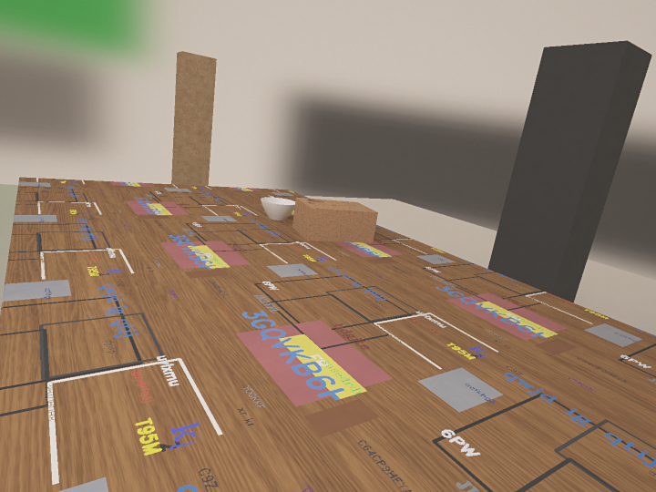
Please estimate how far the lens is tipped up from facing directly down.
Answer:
75°
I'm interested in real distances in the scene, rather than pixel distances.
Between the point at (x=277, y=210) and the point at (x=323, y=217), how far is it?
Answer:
18.4 cm
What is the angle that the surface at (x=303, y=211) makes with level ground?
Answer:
90°
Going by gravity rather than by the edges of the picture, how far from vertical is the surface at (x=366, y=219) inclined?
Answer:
0°
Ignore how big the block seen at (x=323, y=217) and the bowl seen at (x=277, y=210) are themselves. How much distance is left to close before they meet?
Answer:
4.1 cm
